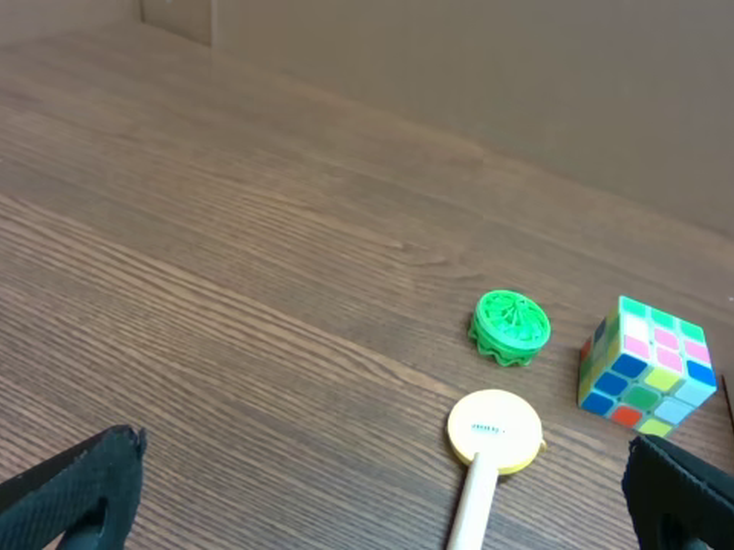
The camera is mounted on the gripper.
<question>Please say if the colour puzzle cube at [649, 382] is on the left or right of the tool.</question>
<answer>right</answer>
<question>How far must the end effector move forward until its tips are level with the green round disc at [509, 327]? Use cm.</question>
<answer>21.0 centimeters</answer>
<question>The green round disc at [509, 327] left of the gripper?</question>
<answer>no</answer>
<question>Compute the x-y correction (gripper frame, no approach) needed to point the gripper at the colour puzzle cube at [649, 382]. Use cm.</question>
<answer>15.4 centimeters to the right / 11.1 centimeters down</answer>
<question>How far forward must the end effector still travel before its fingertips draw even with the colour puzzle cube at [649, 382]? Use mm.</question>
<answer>162 millimeters</answer>
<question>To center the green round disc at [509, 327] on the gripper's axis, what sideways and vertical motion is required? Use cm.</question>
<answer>8.1 centimeters to the right / 10.3 centimeters down</answer>
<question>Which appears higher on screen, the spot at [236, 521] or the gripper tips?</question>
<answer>the gripper tips</answer>
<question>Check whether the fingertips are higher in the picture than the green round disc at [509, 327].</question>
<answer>no</answer>
